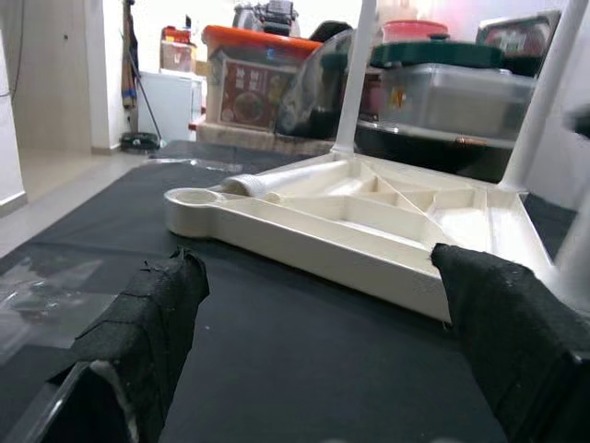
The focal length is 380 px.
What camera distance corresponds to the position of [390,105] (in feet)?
3.232

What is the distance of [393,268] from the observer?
0.920 ft

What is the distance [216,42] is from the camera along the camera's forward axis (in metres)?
1.112

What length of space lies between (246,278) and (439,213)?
1.015ft

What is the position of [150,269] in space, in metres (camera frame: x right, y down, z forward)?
(-0.034, 0.011, 0.085)

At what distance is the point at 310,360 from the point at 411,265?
0.366 feet

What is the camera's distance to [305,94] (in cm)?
116.1

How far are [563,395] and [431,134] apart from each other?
2.779 feet

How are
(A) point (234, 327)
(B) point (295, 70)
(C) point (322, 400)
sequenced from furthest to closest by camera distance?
(B) point (295, 70)
(A) point (234, 327)
(C) point (322, 400)

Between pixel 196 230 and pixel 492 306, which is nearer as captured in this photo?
pixel 492 306

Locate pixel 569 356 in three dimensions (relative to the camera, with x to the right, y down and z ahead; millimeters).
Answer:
(43, 22, 60)

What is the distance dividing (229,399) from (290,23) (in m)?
1.203

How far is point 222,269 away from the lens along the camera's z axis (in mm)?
318

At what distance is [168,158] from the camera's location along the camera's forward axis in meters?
0.656

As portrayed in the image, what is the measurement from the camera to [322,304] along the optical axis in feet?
0.957

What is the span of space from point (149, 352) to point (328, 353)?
18.4 cm

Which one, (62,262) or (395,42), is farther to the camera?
(395,42)

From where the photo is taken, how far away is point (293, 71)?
1144 millimetres

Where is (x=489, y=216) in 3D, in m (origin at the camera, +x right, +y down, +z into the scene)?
(0.257, -0.004, 0.508)

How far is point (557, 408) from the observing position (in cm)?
6.2

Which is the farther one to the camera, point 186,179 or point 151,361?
point 186,179

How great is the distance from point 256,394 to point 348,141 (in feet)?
1.988

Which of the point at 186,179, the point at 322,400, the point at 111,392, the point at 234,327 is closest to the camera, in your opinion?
the point at 111,392
